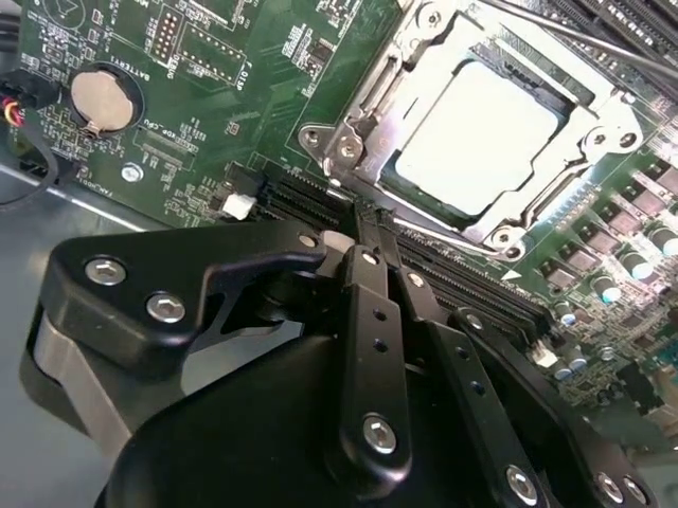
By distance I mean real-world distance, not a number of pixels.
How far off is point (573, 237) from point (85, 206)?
0.191m

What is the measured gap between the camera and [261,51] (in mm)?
132

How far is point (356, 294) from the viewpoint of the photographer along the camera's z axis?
0.096m

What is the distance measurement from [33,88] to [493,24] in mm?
144

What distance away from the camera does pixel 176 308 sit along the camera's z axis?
7.0 centimetres

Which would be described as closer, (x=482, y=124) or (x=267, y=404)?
(x=267, y=404)

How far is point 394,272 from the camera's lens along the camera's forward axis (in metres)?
0.128

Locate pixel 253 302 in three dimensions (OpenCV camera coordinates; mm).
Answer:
(-21, 13, 106)

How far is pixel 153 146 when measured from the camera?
15.1 cm

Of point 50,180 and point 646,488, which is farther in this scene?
point 50,180

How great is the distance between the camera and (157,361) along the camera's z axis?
0.219 feet

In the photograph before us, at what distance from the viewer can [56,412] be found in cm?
7.7

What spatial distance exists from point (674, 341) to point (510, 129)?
0.146m

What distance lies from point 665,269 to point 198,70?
0.653 ft

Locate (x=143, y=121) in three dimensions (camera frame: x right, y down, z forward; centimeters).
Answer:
(-6.8, -4.6, 14.6)

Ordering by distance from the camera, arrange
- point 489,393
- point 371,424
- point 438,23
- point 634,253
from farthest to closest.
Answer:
point 634,253 > point 438,23 > point 489,393 > point 371,424

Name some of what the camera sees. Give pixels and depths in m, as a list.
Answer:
- thin locking lever (589, 40): 0.126 m
- cpu cover (593, 143): 0.139 m
- green motherboard (213, 95): 0.141 m

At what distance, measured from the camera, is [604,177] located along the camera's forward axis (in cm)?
15.2
